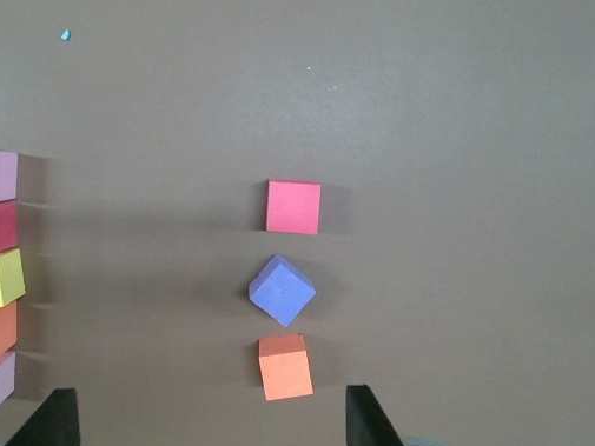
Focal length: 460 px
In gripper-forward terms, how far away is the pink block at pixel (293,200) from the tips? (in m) about 0.375 metres
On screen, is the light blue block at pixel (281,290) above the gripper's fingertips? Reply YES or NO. YES
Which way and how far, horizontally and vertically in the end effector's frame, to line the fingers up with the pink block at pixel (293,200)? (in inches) right 2.9 inches, then up 1.8 inches
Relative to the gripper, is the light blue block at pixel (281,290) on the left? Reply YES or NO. NO
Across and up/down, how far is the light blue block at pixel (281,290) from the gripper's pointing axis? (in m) right 0.060 metres, then down 0.061 metres
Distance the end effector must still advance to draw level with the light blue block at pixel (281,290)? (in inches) about 14.9 inches
